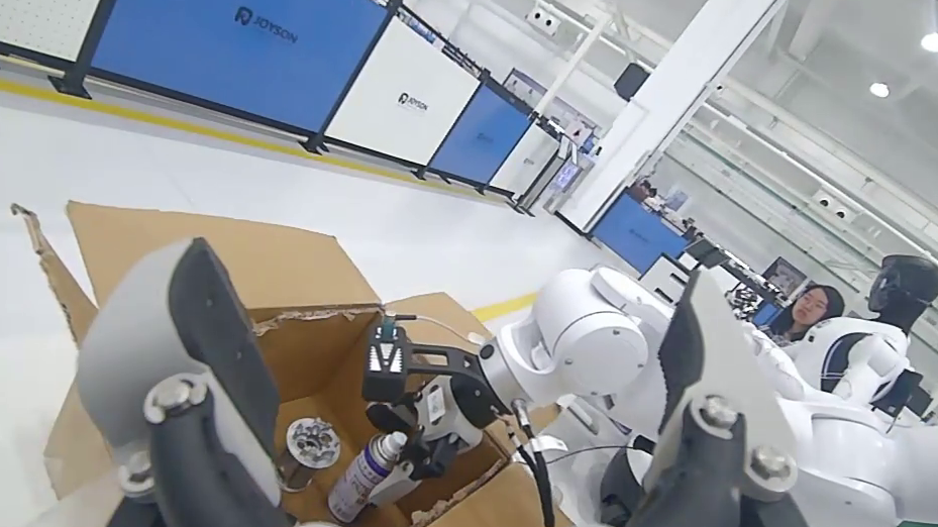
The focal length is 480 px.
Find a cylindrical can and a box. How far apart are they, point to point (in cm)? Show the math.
Cylindrical can: at (310, 438), depth ≈ 49.6 cm
Box: at (310, 305), depth ≈ 50.2 cm
Gap across the image ≈ 13.8 cm
Depth gap = 50.2 - 49.6 = 0.6 cm
Distance = √(gap across the image² + depth gap²) = √(13.8² + 0.6²) = 13.8 cm
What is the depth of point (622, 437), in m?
2.514
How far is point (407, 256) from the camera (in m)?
2.974
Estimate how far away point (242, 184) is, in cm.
240.9
